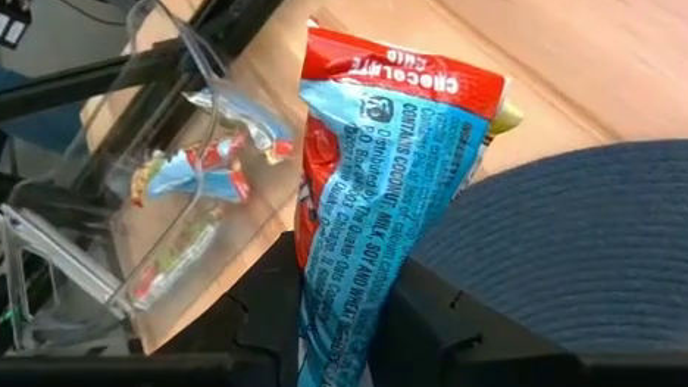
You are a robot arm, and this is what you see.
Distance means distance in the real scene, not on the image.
1. Any idea how far the point at column 444, row 13 is from the point at column 28, row 108?
Approximately 329 mm.
2. Give me the direct distance from the point at column 479, row 47 to the point at column 155, row 56.
Close to 265 mm.
3. How far is the point at column 368, row 227 from where the picture was taken?
Approximately 80 mm.
4. I want to know how far the point at column 479, row 47 is from the camera.
Estimated at 301 mm.
